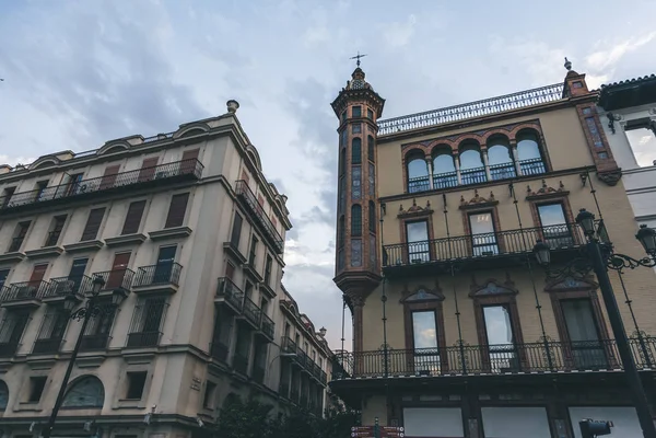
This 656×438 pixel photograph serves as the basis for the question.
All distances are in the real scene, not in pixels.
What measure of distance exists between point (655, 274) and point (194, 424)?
63.4ft

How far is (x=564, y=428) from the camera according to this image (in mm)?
14102

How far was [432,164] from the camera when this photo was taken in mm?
21469

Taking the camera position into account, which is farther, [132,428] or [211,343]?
[211,343]

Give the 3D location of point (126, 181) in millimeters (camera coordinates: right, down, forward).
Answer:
(-12243, -2289, 25453)

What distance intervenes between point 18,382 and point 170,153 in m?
14.2

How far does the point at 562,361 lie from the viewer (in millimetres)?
15109

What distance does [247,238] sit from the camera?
26672 millimetres

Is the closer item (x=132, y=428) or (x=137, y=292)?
(x=132, y=428)

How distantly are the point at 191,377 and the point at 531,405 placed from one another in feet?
45.0

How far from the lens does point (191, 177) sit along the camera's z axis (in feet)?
77.2

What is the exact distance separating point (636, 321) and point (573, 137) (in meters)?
8.73

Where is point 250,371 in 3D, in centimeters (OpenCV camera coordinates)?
(-451, 892, 2453)

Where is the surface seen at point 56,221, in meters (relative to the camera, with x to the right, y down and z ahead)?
(-16.92, 0.17, 26.12)

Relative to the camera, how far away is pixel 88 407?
18594 mm

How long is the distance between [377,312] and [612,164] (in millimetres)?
12071

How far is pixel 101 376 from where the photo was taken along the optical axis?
747 inches

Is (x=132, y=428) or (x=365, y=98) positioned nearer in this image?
(x=132, y=428)

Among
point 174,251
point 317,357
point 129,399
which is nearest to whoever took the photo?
point 129,399

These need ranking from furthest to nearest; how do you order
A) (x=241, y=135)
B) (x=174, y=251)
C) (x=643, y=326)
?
1. (x=241, y=135)
2. (x=174, y=251)
3. (x=643, y=326)

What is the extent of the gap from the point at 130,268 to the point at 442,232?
1582cm

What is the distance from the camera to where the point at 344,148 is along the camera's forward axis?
73.9 ft

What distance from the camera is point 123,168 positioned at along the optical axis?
86.9ft
